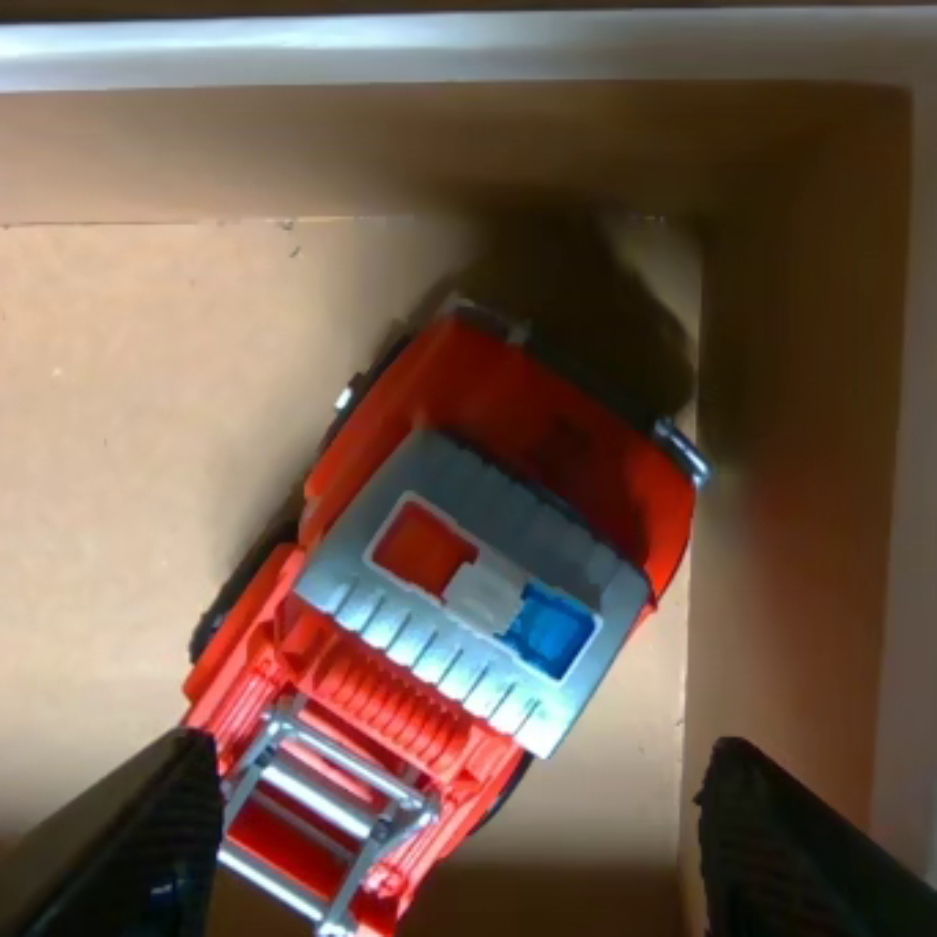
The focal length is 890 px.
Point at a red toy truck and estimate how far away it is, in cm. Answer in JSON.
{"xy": [417, 623], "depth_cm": 11.0}
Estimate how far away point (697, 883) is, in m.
0.181
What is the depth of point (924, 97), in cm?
8.1
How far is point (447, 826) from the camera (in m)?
0.125
